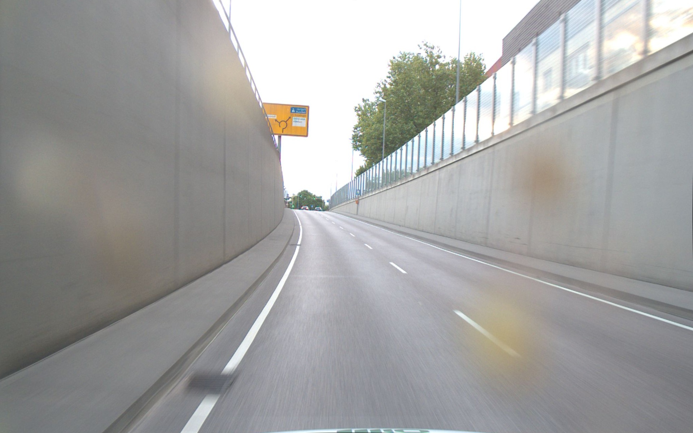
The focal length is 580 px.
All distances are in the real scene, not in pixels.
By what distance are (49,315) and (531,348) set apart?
5321 millimetres

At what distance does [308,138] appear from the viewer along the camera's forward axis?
144ft

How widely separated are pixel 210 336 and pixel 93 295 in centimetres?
144

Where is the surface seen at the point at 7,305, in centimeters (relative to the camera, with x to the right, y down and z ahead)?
(-265, 68, 448)

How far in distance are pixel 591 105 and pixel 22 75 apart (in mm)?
15023

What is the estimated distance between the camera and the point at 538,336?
25.6 feet

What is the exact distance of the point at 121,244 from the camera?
6.94 meters

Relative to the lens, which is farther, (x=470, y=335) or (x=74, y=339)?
(x=470, y=335)

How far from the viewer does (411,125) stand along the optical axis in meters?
71.2

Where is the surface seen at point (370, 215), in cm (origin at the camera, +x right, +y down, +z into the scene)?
(205, 26, 6438)

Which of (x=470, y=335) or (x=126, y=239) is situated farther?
(x=470, y=335)

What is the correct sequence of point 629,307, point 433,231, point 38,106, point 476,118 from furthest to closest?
1. point 433,231
2. point 476,118
3. point 629,307
4. point 38,106

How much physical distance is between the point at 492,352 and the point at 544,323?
96.9 inches

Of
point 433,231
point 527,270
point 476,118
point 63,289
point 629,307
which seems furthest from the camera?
point 433,231

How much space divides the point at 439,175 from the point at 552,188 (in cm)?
1681

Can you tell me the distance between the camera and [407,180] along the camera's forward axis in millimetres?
45099

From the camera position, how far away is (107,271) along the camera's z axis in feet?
21.5

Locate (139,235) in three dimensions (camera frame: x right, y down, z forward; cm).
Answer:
(-278, 28, 762)

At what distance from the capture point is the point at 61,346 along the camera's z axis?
5.44 metres

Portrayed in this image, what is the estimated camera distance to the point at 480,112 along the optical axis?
28344mm

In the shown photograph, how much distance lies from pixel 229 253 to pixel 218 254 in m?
1.66

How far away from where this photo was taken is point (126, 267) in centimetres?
713

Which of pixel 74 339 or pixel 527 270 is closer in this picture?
pixel 74 339
